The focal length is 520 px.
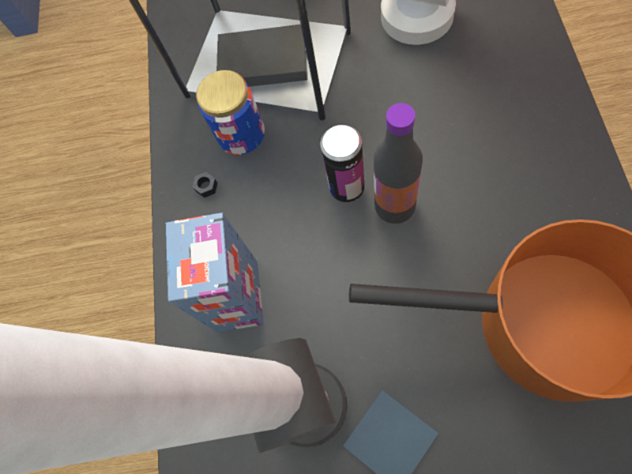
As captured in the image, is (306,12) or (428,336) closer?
(306,12)

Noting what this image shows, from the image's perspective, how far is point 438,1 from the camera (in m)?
0.78

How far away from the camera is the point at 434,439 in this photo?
2.101ft

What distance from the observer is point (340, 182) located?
0.71 meters

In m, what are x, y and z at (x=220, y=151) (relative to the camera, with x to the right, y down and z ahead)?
(-0.154, -0.138, 0.832)

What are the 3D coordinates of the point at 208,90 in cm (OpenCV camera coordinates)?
(-15.2, -20.7, 73.1)

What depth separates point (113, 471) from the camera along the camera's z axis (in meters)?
1.26

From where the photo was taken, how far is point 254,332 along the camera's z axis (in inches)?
28.33

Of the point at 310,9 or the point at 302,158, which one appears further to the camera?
the point at 310,9

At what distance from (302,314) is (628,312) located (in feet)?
1.40

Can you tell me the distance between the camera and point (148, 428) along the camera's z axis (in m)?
0.26

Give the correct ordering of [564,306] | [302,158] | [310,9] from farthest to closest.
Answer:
[310,9], [302,158], [564,306]

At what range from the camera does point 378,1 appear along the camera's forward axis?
2.965ft

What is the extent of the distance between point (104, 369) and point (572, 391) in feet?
1.60

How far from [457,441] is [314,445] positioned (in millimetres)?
178

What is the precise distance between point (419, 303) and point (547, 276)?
22.9cm

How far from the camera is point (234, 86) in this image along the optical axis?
0.73 m

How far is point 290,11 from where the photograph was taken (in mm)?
919

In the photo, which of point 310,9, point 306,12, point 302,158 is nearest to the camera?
point 306,12

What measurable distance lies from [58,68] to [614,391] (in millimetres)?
1819

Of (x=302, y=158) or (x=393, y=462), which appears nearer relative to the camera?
(x=393, y=462)

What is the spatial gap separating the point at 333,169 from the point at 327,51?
0.28 m

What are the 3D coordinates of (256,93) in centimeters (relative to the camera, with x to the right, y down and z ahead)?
(-9.7, -23.4, 84.6)
